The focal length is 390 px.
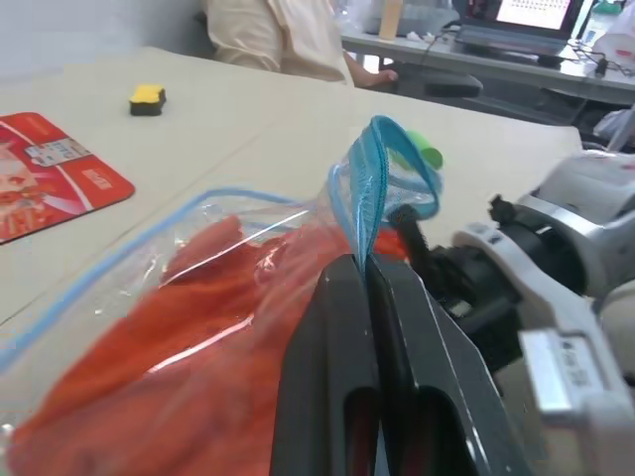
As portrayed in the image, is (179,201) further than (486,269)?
Yes

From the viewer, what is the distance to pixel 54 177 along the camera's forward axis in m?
0.38

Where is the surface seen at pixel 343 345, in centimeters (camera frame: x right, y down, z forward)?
(0.4, 1.7, 6.2)

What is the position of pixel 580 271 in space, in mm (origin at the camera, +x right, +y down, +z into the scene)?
(127, 15, 186)

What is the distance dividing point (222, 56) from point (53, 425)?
901 mm

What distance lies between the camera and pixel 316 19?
3.147ft

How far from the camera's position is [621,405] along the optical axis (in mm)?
106

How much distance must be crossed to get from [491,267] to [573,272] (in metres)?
0.05

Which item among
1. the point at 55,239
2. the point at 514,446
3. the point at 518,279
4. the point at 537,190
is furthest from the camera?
the point at 55,239

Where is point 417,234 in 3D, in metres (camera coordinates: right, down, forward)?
(0.047, -0.002, 0.183)

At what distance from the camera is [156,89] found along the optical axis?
0.54 m

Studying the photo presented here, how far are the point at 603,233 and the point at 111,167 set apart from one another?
16.69 inches

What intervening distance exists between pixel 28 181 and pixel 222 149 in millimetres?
197

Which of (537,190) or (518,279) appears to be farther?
(537,190)

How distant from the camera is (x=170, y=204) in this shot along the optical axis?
14.32 inches

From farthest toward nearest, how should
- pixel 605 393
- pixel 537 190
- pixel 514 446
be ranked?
pixel 537 190, pixel 605 393, pixel 514 446

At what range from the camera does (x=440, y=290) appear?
0.592 ft

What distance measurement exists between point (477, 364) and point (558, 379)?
0.08 meters

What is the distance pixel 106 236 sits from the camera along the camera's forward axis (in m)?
0.32

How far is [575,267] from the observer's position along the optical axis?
186mm

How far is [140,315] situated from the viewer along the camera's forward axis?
8.30 inches

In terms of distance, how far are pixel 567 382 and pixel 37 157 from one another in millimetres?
493

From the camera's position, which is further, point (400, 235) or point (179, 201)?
point (179, 201)
